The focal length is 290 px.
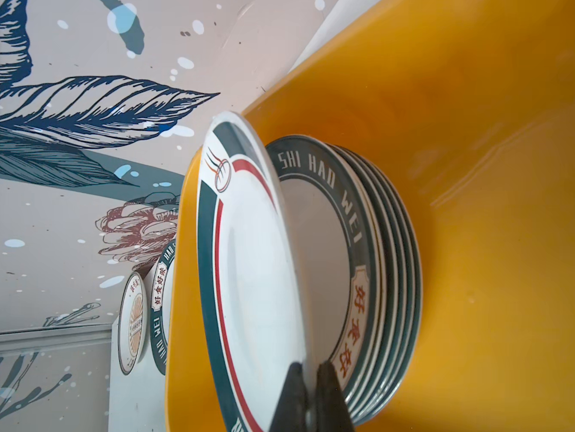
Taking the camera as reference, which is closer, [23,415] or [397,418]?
[397,418]

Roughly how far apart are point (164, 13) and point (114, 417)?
0.761m

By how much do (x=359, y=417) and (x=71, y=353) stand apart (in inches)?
35.37

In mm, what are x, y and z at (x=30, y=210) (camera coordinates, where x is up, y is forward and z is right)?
(7, 435, -356)

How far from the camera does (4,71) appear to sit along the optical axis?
0.933ft

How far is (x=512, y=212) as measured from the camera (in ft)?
0.436

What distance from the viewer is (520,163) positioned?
0.132 metres

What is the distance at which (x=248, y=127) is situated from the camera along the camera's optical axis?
123mm

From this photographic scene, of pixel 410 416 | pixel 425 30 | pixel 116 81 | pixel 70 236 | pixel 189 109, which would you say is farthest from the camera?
pixel 70 236

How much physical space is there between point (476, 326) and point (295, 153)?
0.450 ft

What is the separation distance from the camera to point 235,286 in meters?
0.186

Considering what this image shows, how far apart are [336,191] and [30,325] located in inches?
34.85

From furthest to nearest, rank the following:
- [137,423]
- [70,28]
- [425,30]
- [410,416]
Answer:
1. [137,423]
2. [70,28]
3. [410,416]
4. [425,30]

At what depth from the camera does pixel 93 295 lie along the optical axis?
68.6 cm

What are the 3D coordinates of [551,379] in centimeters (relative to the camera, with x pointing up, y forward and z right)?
(-6.6, 11.5, 11.4)

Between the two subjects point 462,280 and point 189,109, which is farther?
point 189,109

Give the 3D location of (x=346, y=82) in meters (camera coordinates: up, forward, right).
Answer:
(0.074, 0.167, 0.036)

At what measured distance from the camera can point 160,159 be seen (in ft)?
1.330

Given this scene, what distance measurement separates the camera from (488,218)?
141 mm

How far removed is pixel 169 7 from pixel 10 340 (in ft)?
2.730

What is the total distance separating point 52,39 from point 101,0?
6.0 cm

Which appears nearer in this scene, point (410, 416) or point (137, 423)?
point (410, 416)

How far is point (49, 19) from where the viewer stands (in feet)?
0.842
